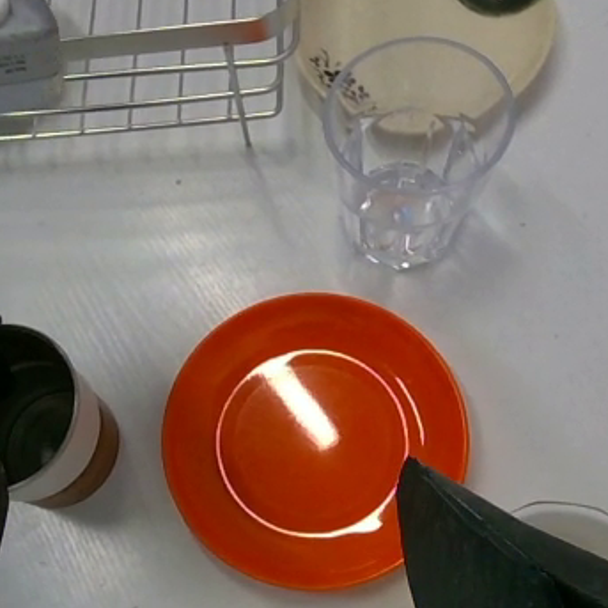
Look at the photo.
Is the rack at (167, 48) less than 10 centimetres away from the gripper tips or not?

no

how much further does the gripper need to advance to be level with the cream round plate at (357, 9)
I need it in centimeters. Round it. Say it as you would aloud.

thirty-eight centimetres

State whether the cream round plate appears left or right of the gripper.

right

